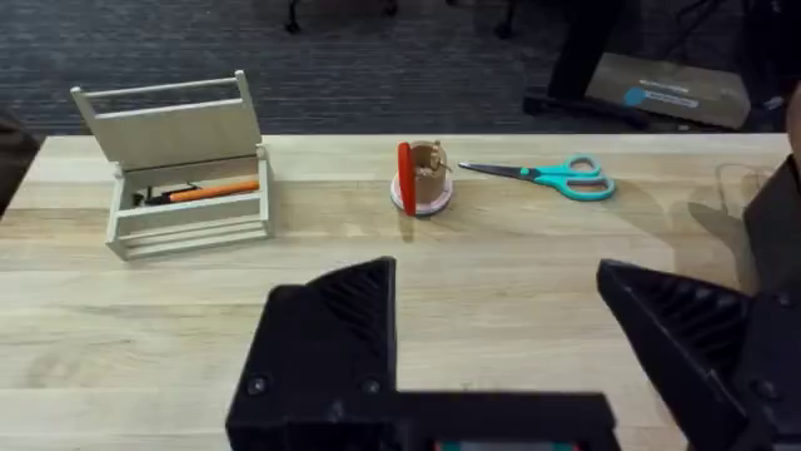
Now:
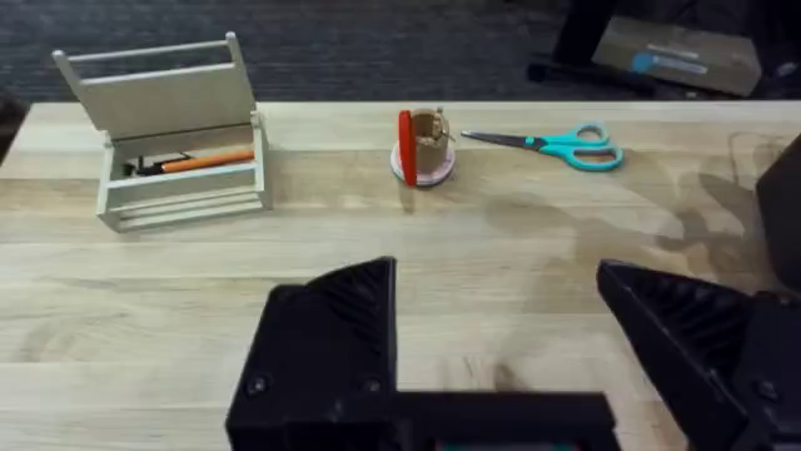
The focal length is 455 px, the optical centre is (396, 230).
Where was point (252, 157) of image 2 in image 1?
[257, 187]
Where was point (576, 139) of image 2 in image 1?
[569, 170]
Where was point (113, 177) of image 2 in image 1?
[122, 206]
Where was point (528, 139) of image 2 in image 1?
[523, 170]
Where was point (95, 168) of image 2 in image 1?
[105, 198]
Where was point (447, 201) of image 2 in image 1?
[445, 229]
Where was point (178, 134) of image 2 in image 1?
[186, 165]
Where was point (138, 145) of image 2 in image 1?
[147, 176]
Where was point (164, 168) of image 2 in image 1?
[172, 198]
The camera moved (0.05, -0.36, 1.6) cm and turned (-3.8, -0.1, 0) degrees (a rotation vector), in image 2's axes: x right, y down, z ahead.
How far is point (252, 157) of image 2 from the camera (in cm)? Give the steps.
Same point in image 1: (257, 187)
Lens distortion: small
Corrected for the turn = (257, 187) rotated by (3.8, 0.1, 0) degrees = (257, 156)
Shift in x = 257 - 252 = 5 px, too small to triangulate
Depth: about 58.1 cm
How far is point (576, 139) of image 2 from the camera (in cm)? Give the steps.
Same point in image 1: (569, 170)
Lens distortion: small
Corrected for the turn = (569, 170) rotated by (3.8, 0.1, 0) degrees = (572, 139)
Shift in x = 572 - 576 = -4 px, too small to triangulate
Depth: about 60.1 cm
